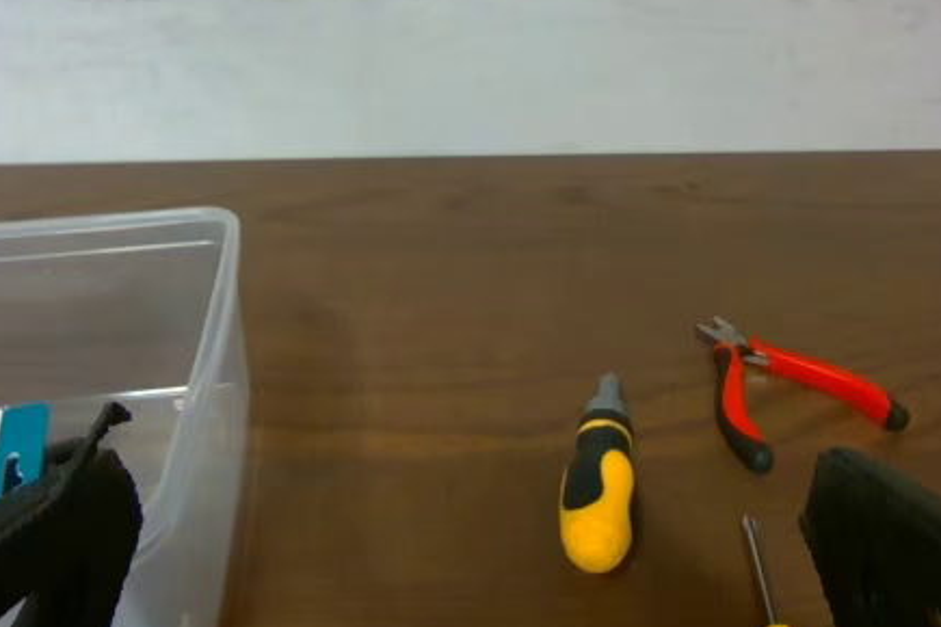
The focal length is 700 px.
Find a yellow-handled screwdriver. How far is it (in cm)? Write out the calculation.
Position in the image: (598, 476)
Edge pixels: (565, 472), (632, 472)
Span in the image = 632 - 565 = 67 px
Physical span ≈ 2.6 cm
Depth = focal length · physical span / span in the image = 700 · 2.6 / 67 = 27.2 cm
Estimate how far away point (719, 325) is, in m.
0.393
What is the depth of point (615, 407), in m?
0.325
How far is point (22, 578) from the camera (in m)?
0.072
